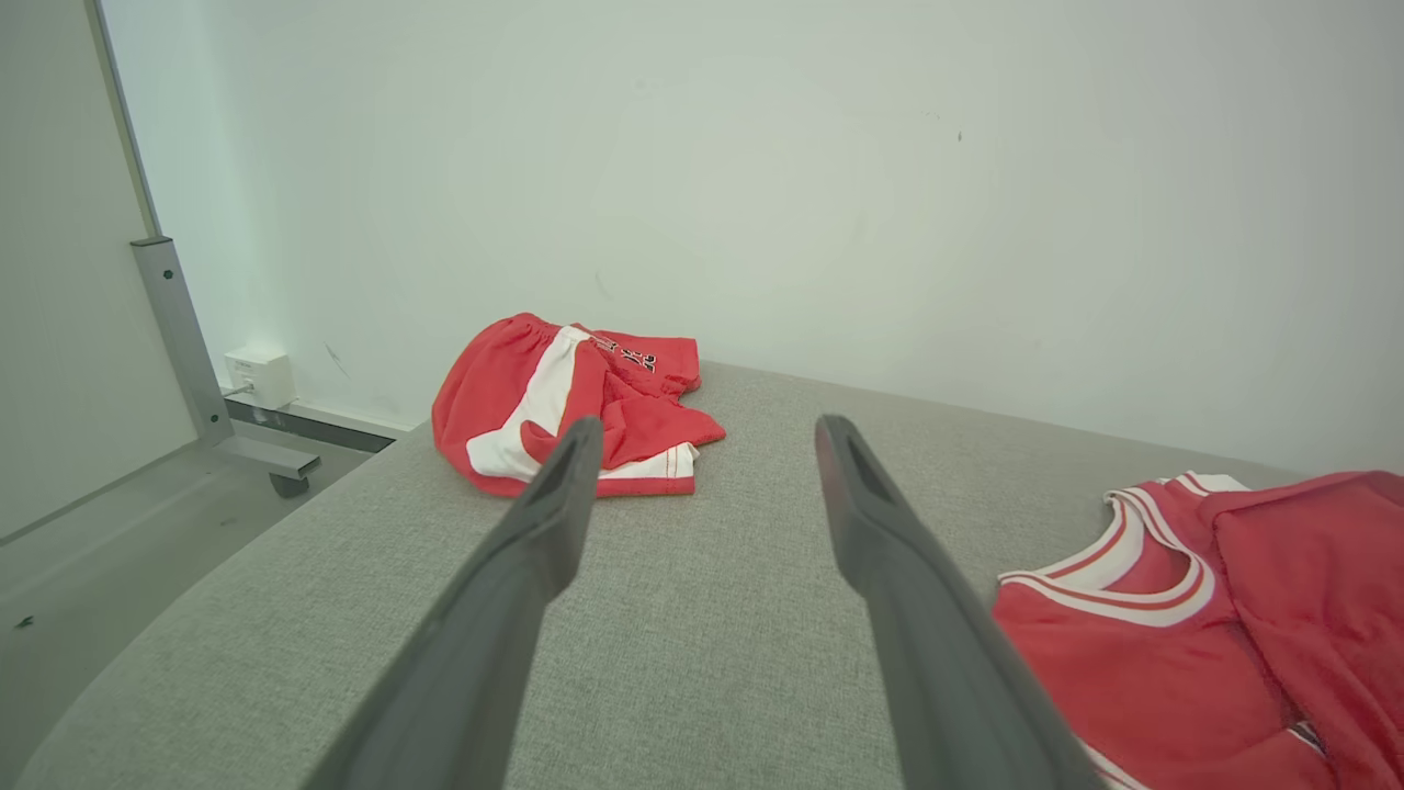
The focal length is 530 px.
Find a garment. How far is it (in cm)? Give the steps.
Pixel: (543, 374)
Endpoints: (434, 404), (682, 406)
Size in the image = sqrt((682 - 434)^2 + (406 - 404)^2) = 248 px
Real size: about 17.9 cm
Depth = focal length * real size / size in the image = 530 * 17.9 / 248 = 38.3 cm
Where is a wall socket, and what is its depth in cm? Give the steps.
Pixel: (260, 369)
Endpoints: (255, 348), (267, 409)
Size in the image = sqrt((267 - 255)^2 + (409 - 348)^2) = 62 px
Real size: about 10.3 cm
Depth = focal length * real size / size in the image = 530 * 10.3 / 62 = 88.0 cm
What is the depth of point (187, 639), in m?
0.23
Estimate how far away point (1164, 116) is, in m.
0.51
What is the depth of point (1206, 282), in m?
0.56
